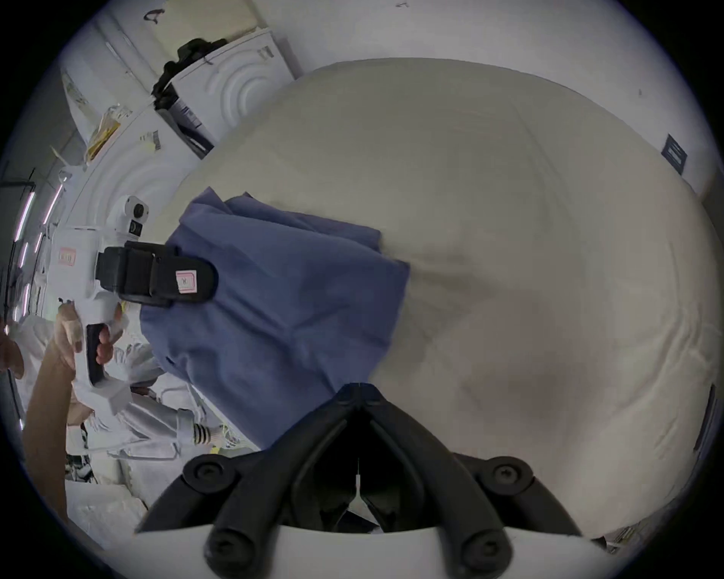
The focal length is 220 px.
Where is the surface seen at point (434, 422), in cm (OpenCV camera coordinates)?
(5.5, 10.1, 13.8)

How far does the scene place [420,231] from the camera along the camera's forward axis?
0.627 feet

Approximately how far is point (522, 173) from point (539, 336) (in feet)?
0.61

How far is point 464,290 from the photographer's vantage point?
16.5cm

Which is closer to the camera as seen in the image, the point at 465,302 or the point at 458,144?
the point at 465,302

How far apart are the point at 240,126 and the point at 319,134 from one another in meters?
0.46

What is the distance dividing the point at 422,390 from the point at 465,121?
0.36m

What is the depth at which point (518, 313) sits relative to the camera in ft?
0.48

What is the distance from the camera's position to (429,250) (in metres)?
0.18

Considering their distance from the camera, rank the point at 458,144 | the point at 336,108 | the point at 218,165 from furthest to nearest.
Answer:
the point at 218,165
the point at 336,108
the point at 458,144

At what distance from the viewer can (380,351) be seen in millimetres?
164

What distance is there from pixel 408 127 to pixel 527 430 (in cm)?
38.3

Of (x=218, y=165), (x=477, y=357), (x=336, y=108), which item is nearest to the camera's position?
(x=477, y=357)

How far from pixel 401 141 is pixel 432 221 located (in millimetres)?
144

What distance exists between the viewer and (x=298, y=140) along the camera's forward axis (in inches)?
12.37

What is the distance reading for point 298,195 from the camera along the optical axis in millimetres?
254

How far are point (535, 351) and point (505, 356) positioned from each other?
0.094 feet

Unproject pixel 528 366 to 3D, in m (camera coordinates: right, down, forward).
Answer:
(0.132, 0.061, 0.131)

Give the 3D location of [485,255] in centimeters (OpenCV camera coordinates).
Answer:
(10.8, -3.0, 16.9)

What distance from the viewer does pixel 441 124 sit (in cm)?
24.1

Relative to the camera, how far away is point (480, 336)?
0.493 ft

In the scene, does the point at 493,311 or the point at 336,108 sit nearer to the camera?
the point at 493,311
